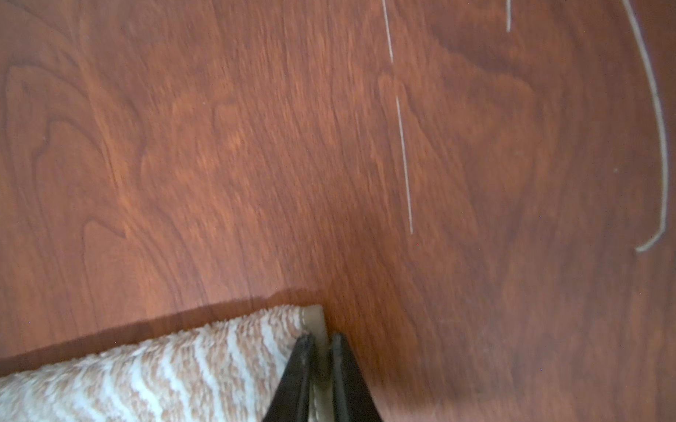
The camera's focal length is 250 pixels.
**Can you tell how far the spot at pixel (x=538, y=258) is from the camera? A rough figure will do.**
about 4 inches

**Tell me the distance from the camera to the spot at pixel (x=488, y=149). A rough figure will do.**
about 4 inches

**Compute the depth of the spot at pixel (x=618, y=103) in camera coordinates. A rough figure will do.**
about 3 inches

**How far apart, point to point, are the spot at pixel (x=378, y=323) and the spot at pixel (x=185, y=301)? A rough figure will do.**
about 3 inches

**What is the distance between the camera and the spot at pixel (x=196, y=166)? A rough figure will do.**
about 4 inches

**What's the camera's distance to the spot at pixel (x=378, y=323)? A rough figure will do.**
about 4 inches

